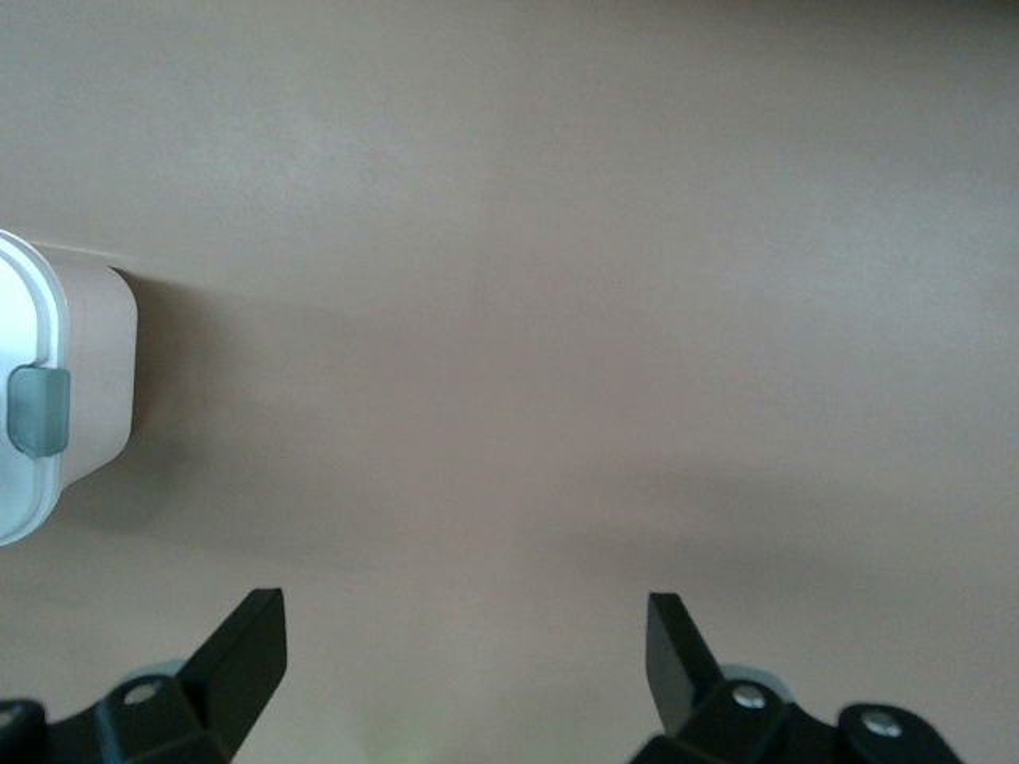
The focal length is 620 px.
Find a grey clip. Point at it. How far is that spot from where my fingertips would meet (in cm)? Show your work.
Where the fingertips would meet: at (472, 608), depth ≈ 16.4 cm
Grey clip: at (37, 411), depth ≈ 43.3 cm
Ahead = object depth - fingertip depth = 43.3 - 16.4 = 26.9 cm
Right of the fingertips ≈ -32.7 cm
Down from the fingertips ≈ -4.1 cm
Straight-line distance = sqrt(ahead^2 + right^2 + down^2) = sqrt(26.9^2 + (-32.7)^2 + (-4.1)^2) = 42.5 cm
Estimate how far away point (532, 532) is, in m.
0.611
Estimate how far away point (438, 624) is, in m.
0.627
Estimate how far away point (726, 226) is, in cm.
56.6
